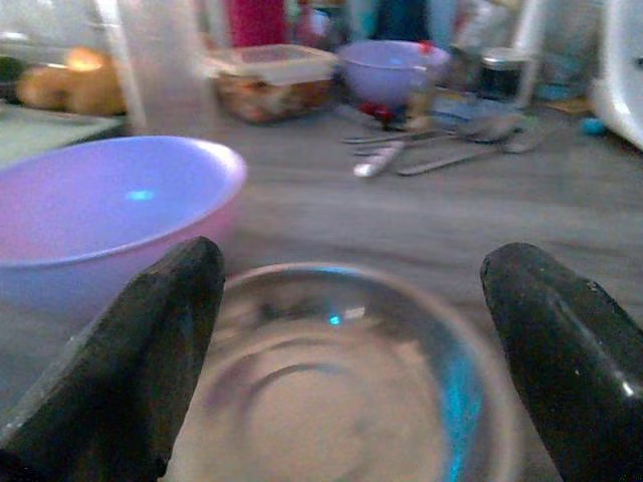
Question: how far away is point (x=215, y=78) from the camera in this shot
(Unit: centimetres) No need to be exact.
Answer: 43cm

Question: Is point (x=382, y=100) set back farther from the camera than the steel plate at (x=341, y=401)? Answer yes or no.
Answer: yes

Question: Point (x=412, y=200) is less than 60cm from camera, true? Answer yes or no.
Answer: yes

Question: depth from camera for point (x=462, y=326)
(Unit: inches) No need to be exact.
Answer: 6in

